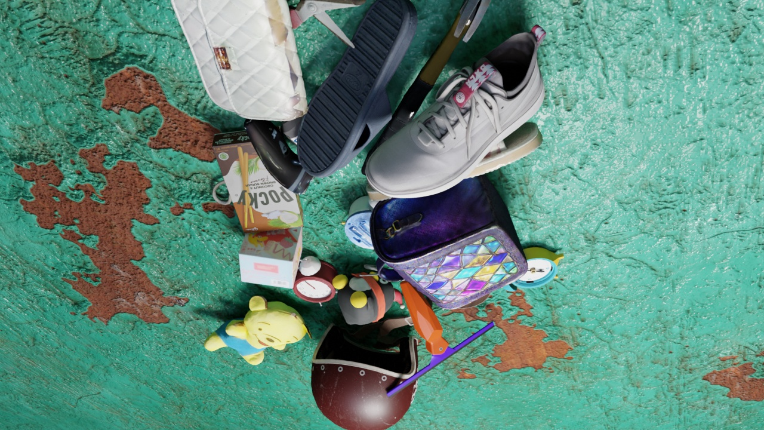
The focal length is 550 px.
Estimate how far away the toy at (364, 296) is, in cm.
102.9
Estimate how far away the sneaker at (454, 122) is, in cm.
64.4
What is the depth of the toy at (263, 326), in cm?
115.6
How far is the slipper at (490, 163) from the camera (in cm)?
77.1
